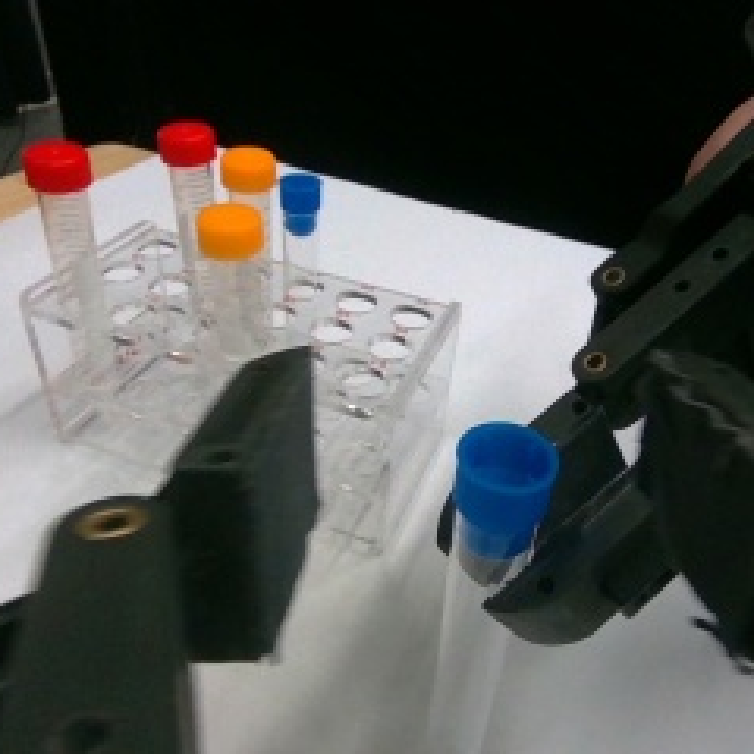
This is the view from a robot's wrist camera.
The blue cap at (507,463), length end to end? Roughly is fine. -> 22 millimeters.
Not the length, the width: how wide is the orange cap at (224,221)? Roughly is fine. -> 19 millimeters.
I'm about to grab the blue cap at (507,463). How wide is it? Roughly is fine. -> 14 millimeters.
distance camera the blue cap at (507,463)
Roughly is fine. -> 112 millimeters.
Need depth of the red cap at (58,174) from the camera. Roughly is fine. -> 227 millimeters.
